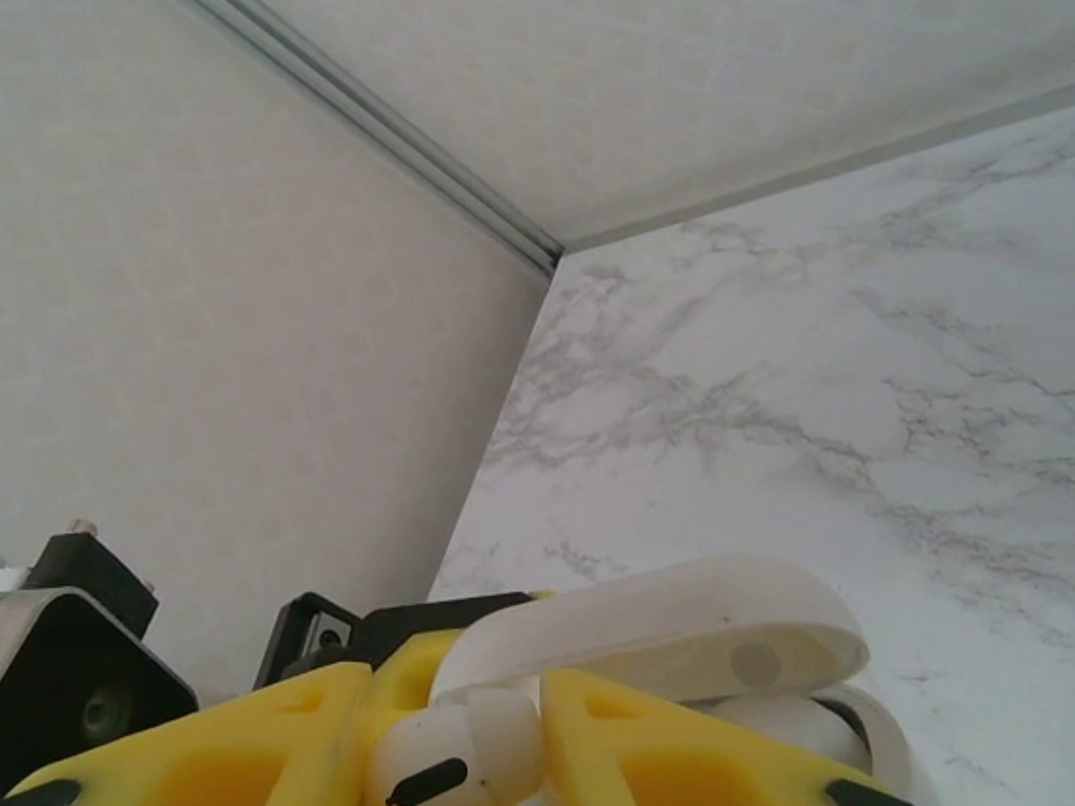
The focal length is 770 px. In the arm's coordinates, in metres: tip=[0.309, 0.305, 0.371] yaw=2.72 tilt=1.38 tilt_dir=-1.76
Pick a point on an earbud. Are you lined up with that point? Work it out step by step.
Earbud: at (454, 768)
Going straight down, the gripper lands at: (455, 700)
Offset right in the picture ≈ 0.002 m
Offset up in the picture ≈ -0.009 m
Picture right, in the arm's axes = (cos(yaw), sin(yaw)) = (cos(2.72), sin(2.72)) = (-0.912, 0.409)
Picture up, in the arm's axes = (-sin(yaw), cos(yaw)) = (-0.409, -0.912)
Move = offset right × picture right + offset up × picture up = 0.002 × (-0.912, 0.409) + (-0.009) × (-0.409, -0.912) = (0.002, 0.009) m
New position = tip + move = (0.309, 0.305) + (0.002, 0.009) = (0.311, 0.314) m
Length of the move = √(0.002² + 0.009²) = 0.009 m
Lined up (within 0.02 m)? 0.009 < 0.02, so yes
